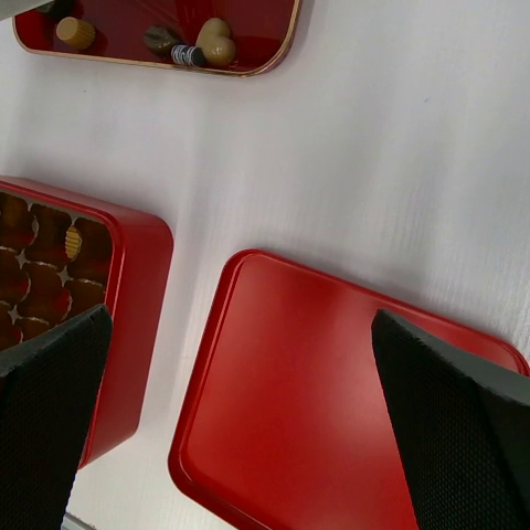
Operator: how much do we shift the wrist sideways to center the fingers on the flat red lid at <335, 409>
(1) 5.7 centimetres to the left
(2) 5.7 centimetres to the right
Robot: 2
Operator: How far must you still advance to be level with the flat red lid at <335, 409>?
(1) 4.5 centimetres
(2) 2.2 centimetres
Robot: 2
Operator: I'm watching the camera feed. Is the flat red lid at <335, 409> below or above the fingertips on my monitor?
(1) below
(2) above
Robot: 1
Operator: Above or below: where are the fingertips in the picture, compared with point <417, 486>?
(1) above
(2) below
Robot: 1
